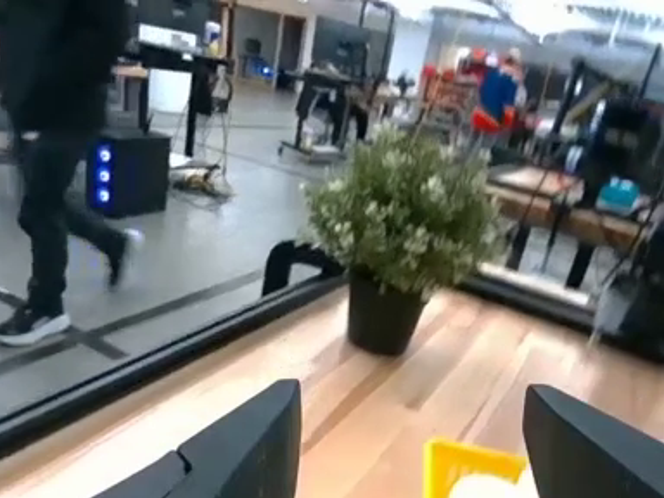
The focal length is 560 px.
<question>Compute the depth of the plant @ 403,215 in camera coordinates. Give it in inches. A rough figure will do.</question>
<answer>about 19 in</answer>
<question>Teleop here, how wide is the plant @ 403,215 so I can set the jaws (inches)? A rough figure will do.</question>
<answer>about 6 in</answer>
